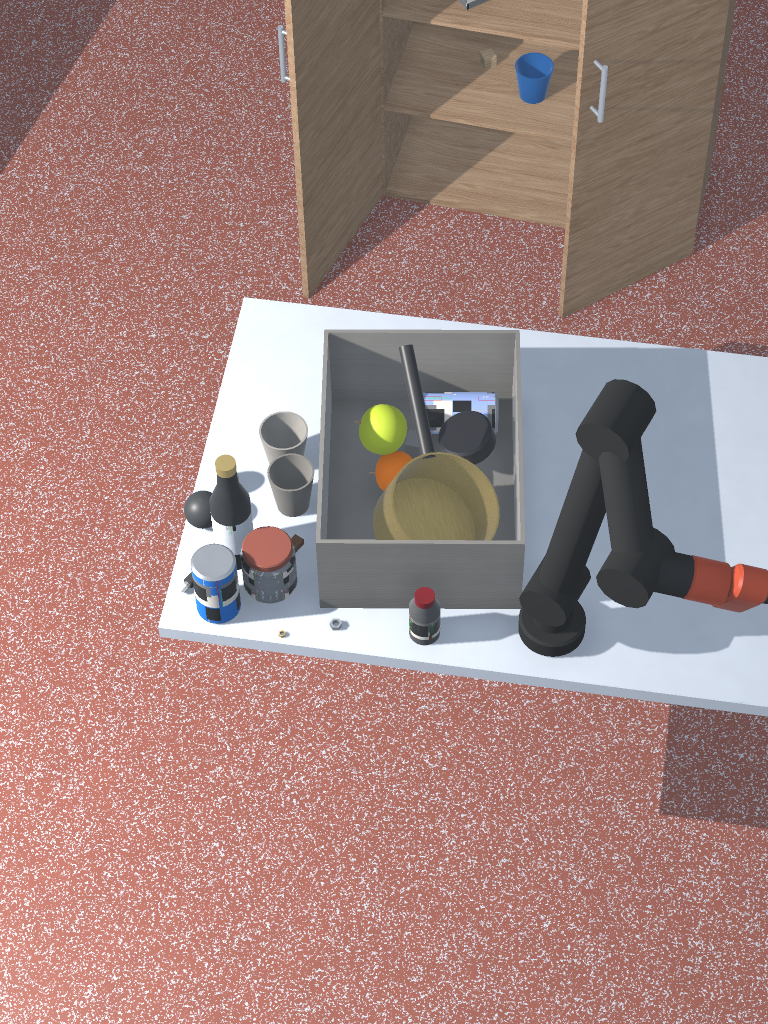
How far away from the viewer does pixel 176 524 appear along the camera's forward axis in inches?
174.30

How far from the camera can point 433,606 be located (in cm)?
325.3

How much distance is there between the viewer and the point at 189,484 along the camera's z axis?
4.48m

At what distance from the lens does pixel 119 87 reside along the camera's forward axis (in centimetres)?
514.4

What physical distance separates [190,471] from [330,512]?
43.22 inches

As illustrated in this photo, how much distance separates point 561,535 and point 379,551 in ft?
0.96

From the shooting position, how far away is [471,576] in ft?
10.76

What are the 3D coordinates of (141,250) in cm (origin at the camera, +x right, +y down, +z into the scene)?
(-52.4, -56.5, 485.1)

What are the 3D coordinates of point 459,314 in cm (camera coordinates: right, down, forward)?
(15.9, -41.7, 473.5)

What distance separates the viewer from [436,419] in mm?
3484

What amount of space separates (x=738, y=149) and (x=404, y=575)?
82.32 inches

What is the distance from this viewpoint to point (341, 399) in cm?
357.8

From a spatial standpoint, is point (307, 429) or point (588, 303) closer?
point (307, 429)

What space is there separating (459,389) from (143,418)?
3.930 feet

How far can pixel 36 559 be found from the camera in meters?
4.38

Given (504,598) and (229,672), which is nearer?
(504,598)

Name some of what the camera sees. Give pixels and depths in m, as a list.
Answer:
- cup (291,483): 3.463 m
- can (468,436): 3.429 m

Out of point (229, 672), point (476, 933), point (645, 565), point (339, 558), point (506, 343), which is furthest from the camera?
point (229, 672)
